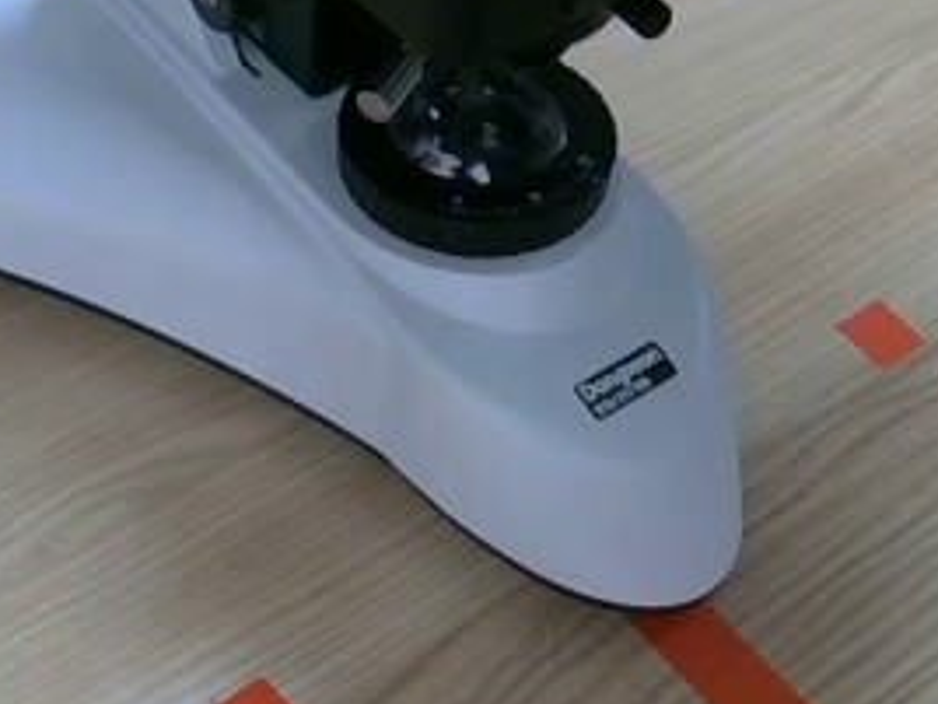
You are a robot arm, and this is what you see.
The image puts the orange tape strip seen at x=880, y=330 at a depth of 402 mm.
